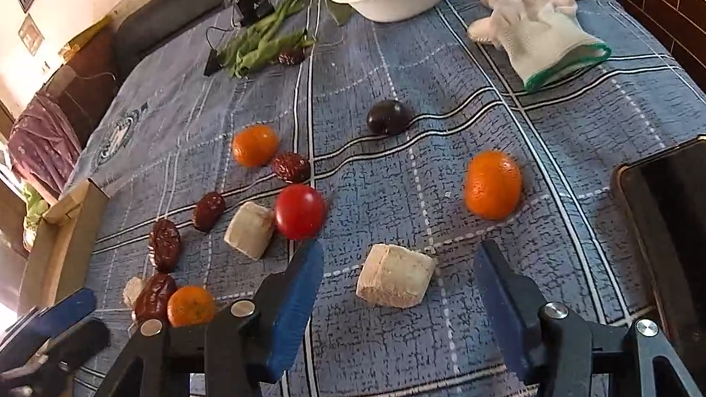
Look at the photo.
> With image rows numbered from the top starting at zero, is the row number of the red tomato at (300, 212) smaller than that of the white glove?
no
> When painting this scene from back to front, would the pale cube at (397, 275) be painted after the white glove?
yes
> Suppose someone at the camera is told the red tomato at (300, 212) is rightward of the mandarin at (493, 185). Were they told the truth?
no
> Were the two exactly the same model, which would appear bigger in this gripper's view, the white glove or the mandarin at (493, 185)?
the mandarin
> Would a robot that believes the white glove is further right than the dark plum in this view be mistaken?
no
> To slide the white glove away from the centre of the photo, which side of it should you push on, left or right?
left
